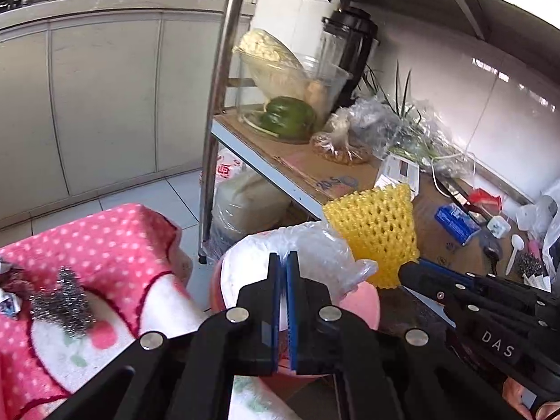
A gripper closing on the green pepper seen at 289,118 needs an opening of about 10.0 cm.
The Euclidean distance from the pink spotted towel seen at 127,258 to the green pepper seen at 289,118 measures 36.9 cm.
